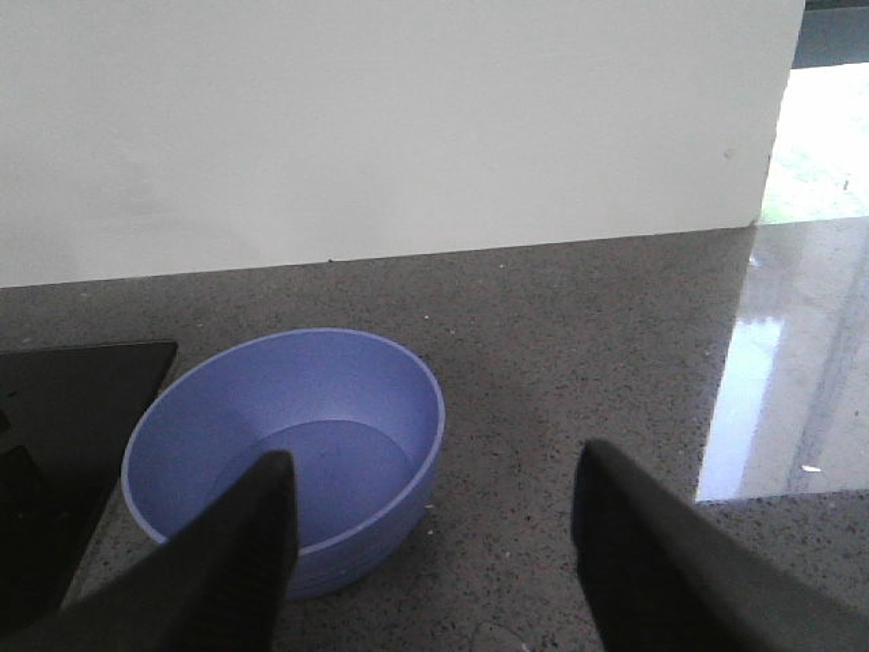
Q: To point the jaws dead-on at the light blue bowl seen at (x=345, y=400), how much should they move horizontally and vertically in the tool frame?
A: 5.4 cm left / 11.9 cm down
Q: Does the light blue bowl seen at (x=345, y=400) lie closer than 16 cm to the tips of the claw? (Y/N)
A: N
